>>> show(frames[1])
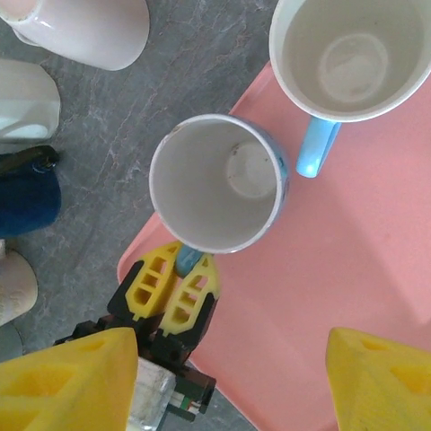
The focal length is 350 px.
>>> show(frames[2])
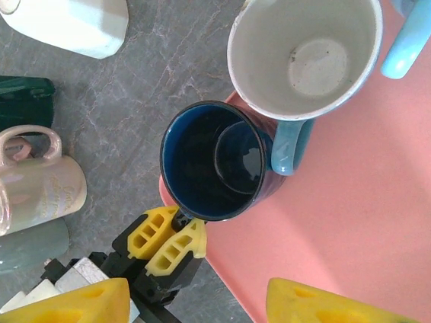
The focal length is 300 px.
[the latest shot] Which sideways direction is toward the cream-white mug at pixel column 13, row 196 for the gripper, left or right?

left

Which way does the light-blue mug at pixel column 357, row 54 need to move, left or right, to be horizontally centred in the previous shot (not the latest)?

left

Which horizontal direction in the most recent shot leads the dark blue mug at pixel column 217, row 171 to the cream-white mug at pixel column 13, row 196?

left

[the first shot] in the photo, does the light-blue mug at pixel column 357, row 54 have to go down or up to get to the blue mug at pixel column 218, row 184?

down

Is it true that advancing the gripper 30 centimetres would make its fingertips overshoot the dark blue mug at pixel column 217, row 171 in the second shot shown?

Yes

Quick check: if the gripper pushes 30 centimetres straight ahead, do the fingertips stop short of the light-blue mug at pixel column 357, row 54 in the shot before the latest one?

No

